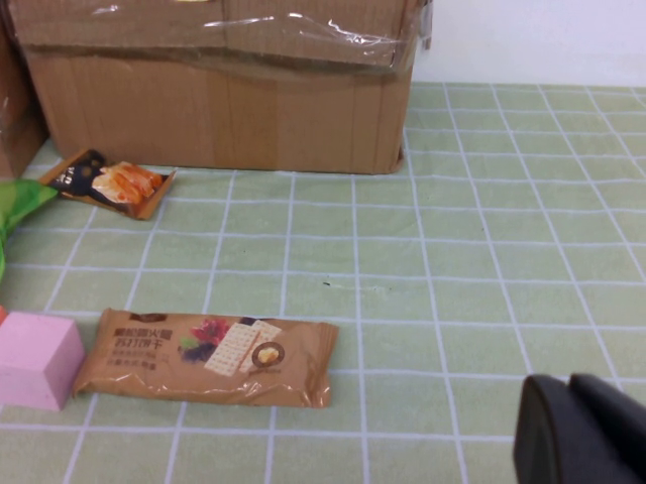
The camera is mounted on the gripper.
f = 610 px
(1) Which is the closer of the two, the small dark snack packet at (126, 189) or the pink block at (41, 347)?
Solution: pink block
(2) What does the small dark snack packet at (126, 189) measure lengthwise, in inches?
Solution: 3.3
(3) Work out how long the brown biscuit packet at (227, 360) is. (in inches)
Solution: 5.1
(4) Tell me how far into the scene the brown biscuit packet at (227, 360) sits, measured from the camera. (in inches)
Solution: 13.1
